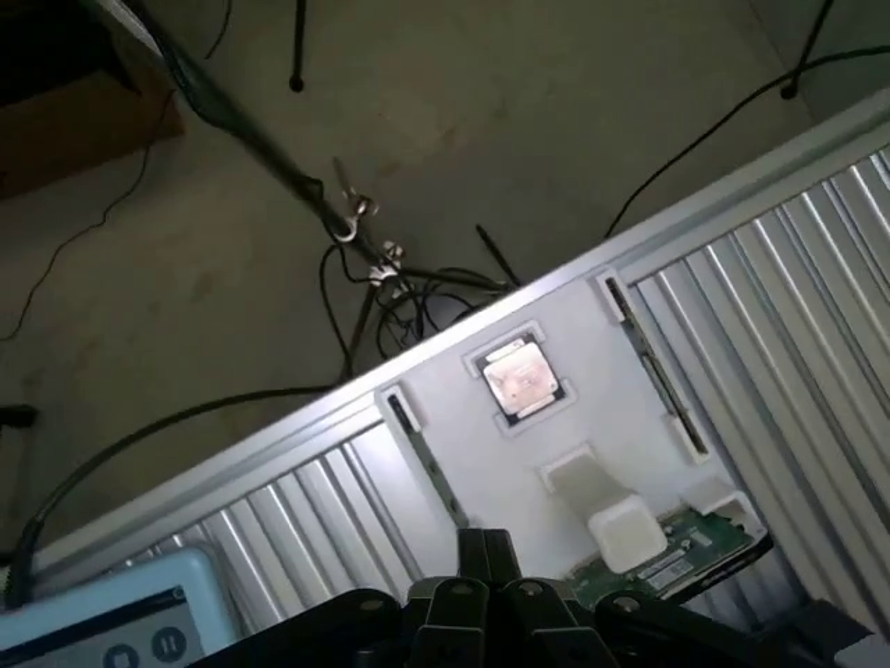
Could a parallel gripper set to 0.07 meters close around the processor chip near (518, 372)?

yes

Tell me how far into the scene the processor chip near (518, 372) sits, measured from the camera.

roughly 37.8 centimeters

